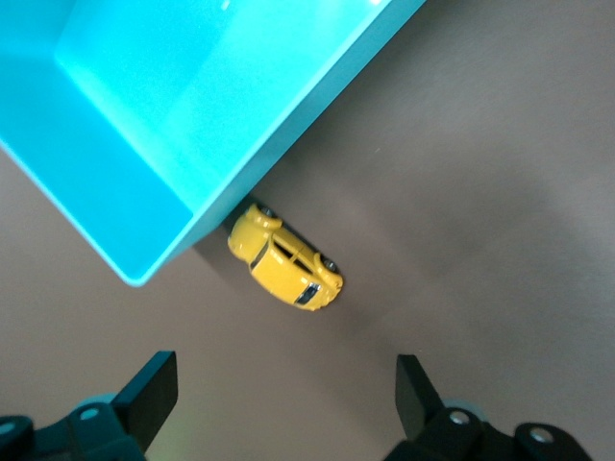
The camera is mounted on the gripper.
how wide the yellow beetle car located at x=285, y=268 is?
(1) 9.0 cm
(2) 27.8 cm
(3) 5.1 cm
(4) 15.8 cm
(3)
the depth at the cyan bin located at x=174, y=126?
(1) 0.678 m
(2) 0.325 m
(2)
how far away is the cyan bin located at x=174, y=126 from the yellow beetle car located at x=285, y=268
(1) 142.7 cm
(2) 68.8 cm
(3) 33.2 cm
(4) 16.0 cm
(4)
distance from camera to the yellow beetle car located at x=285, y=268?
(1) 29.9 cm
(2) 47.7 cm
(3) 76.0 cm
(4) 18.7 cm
(1)
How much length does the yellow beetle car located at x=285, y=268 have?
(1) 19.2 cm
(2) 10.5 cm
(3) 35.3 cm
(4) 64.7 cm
(2)
